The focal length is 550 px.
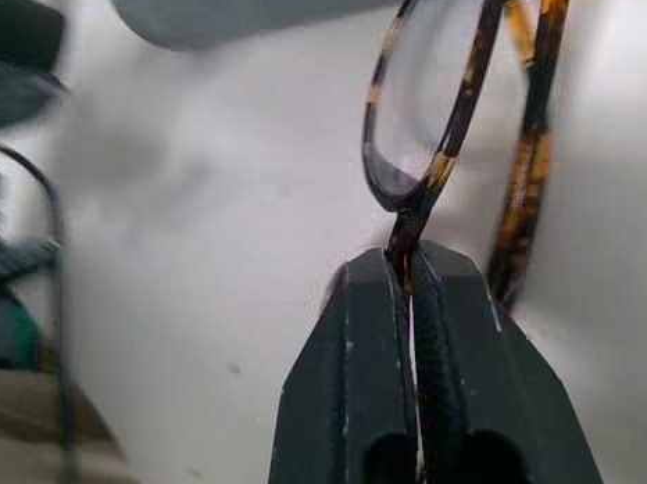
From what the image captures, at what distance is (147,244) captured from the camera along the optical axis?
0.744 ft

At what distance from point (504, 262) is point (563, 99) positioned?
35 millimetres

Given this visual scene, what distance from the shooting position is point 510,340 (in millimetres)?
69

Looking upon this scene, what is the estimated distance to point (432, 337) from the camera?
0.235 feet

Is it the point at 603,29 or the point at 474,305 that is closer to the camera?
the point at 474,305

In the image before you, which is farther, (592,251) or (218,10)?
(218,10)

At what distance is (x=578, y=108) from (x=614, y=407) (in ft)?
0.182

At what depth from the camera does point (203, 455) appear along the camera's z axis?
0.588ft

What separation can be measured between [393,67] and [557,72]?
1.52 inches

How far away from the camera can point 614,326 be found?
9.4 cm

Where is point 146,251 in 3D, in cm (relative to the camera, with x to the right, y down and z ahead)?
(-7.3, 0.4, 22.7)

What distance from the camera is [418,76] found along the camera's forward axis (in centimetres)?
12.6

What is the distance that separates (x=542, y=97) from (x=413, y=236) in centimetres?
3.7

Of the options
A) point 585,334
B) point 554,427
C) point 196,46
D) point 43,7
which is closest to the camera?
point 554,427

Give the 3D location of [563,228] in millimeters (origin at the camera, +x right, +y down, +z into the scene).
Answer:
(46, -3, 103)

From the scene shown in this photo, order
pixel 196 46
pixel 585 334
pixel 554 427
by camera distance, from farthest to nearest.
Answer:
pixel 196 46
pixel 585 334
pixel 554 427

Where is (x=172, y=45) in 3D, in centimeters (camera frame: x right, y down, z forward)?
(-6.3, -8.3, 22.8)

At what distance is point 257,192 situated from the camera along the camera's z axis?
178 millimetres

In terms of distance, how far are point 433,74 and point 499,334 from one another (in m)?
0.074

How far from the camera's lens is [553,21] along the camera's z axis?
0.100 metres

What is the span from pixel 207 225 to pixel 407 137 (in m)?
0.096

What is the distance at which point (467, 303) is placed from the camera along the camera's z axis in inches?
2.86

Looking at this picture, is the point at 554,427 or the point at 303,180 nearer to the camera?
the point at 554,427
